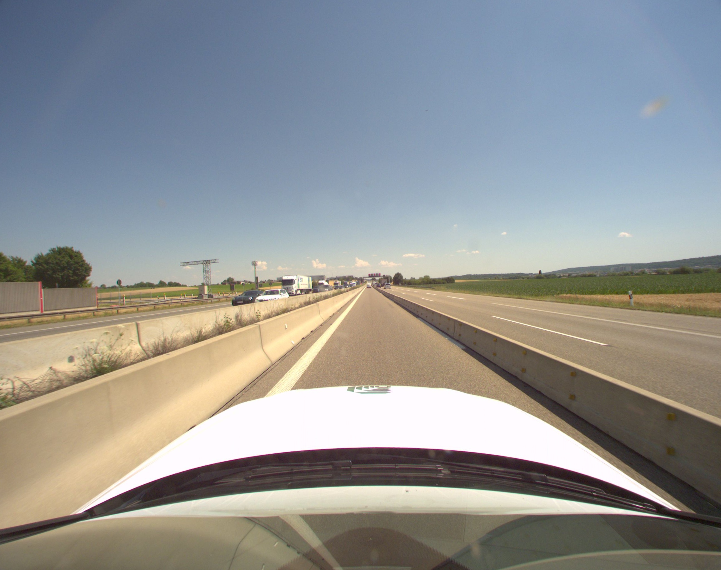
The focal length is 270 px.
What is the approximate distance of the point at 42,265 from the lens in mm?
45936

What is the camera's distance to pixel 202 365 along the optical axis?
131 inches

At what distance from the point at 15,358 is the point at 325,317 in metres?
8.54

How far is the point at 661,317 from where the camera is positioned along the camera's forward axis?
1156 centimetres

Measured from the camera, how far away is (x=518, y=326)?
31.3ft

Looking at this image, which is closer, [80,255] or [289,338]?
[289,338]

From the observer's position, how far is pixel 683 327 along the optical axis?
892 centimetres

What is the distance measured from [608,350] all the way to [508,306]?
12568 mm

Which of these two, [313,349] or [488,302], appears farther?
[488,302]

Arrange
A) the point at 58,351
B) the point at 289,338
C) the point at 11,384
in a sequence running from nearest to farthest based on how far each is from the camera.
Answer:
the point at 11,384 → the point at 58,351 → the point at 289,338

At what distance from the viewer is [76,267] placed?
157 ft

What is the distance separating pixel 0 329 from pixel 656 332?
30.8 m

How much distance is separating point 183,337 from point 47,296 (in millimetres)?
30964

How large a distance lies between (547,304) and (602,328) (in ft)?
35.4

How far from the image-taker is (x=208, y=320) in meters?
8.51

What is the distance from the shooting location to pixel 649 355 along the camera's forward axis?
558cm

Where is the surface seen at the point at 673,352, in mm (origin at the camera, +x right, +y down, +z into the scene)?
(6637, 1473, 5824)

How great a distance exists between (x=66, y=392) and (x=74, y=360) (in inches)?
158

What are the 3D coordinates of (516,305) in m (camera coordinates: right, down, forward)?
(10.35, 1.48, 18.45)

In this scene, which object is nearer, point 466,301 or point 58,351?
point 58,351

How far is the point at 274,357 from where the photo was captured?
5.31m

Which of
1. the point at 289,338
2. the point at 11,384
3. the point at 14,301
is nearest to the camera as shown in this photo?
the point at 11,384

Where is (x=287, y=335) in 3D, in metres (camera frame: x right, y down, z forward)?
(-1.94, 1.26, 6.68)
